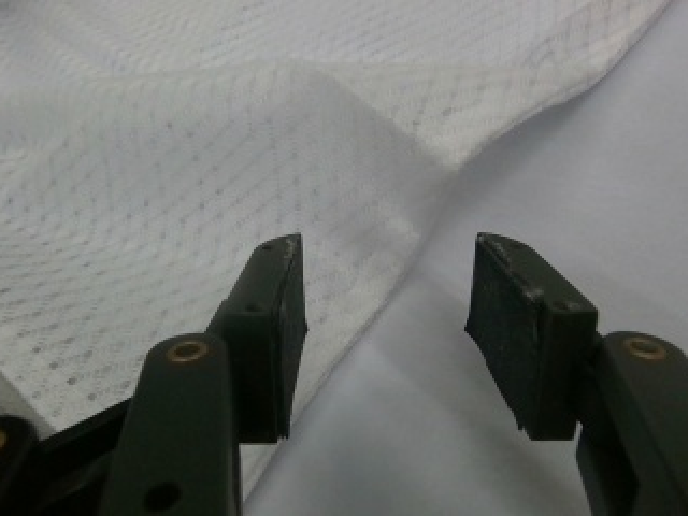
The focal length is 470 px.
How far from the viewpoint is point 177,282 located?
0.472ft

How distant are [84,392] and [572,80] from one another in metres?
0.17

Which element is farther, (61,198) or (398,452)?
(61,198)

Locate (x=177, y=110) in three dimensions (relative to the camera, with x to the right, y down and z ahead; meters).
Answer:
(-0.056, -0.050, 0.159)

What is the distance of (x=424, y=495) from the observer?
0.11 meters

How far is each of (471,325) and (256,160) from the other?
8.0 cm

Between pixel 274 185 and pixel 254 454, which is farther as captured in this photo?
pixel 274 185

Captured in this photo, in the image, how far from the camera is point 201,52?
20.1 centimetres

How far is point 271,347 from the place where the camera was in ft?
0.23

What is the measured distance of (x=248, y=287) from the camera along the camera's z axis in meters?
0.08

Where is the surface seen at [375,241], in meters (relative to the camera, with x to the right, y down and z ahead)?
(0.009, -0.005, 0.137)

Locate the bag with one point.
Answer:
[125,181]

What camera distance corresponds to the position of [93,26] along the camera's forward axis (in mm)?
227

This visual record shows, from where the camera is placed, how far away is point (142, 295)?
14.3 cm

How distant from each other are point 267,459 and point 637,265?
109 mm

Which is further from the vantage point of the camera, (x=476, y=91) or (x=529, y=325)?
(x=476, y=91)

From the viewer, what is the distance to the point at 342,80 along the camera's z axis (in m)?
0.14

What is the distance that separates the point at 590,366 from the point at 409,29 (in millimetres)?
153
